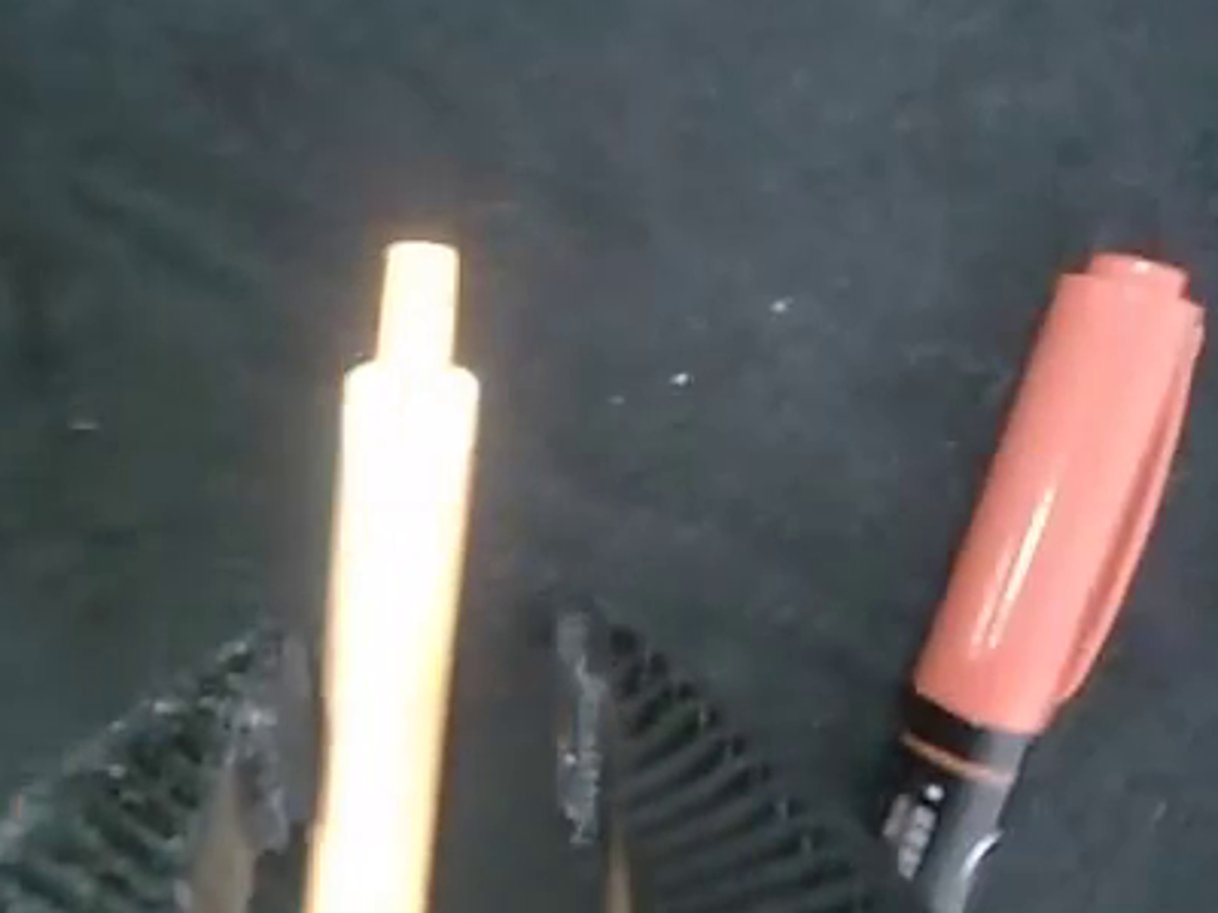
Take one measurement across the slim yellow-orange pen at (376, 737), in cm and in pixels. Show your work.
Actual size ≈ 1.1 cm
Edges: (325, 734), (443, 743)
Size in the image = √((443 - 325)² + (743 - 734)²) = 118 px
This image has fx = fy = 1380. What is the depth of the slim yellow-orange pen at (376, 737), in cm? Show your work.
Distance from the camera = focal length · actual size / size in the image = 1380 · 1.1 / 118 = 12.9 cm
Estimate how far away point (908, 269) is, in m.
0.121
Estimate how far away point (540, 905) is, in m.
0.135
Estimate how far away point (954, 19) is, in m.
0.116
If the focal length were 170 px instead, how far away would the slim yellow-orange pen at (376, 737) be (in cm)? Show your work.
Distance from the camera = focal length · actual size / size in the image = 170 · 1.1 / 118 = 1.6 cm
